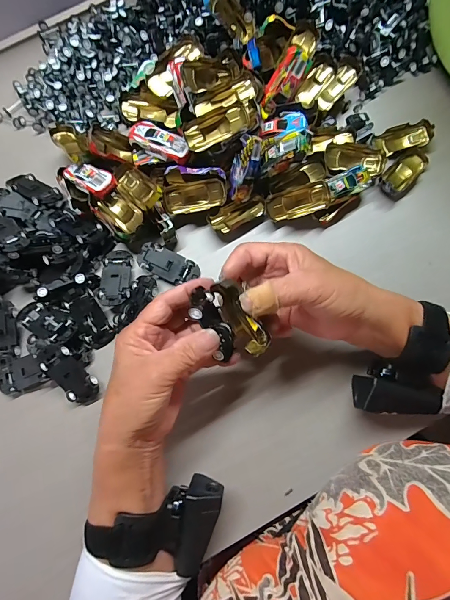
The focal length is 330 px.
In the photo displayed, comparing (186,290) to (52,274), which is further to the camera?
(52,274)

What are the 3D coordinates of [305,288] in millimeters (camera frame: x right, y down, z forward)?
(58, -8, 233)

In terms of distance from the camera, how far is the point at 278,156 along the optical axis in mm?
318

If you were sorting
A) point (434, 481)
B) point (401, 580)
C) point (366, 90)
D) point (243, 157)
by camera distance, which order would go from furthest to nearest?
point (366, 90), point (243, 157), point (434, 481), point (401, 580)

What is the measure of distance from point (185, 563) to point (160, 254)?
274mm

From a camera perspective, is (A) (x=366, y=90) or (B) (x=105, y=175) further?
(A) (x=366, y=90)

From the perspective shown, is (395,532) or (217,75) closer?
(395,532)

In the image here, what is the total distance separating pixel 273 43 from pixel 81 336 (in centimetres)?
35.9

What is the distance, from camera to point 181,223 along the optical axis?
1.204 ft

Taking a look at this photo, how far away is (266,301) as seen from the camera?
235 mm

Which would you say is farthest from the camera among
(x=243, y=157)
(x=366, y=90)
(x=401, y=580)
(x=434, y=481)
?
(x=366, y=90)

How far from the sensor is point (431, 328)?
257mm

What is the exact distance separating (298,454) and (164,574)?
0.146m

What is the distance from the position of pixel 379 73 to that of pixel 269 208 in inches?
8.85

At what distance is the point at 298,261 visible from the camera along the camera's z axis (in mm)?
259

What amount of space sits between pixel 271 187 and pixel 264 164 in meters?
0.036

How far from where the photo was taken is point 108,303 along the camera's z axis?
33.1 centimetres

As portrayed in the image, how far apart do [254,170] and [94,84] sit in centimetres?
23.0

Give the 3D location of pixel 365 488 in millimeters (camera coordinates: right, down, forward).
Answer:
(99, 132, 230)

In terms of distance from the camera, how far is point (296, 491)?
30.1cm

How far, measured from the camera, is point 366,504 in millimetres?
220

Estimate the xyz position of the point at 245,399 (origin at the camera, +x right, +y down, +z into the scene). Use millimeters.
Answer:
(21, 99, 327)

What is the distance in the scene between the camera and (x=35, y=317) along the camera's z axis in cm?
32.5
